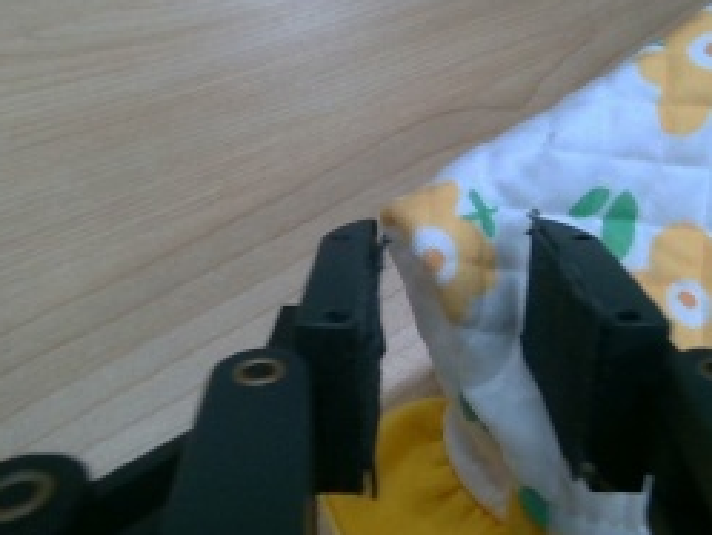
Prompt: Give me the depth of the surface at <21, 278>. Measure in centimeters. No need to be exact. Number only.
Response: 18

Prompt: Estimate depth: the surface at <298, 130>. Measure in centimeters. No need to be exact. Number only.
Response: 21

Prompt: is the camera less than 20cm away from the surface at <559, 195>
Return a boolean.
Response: true

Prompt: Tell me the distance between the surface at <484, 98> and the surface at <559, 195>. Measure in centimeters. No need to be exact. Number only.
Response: 14

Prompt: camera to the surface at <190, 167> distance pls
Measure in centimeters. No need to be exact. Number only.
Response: 20

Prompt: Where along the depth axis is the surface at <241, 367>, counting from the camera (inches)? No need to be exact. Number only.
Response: 3

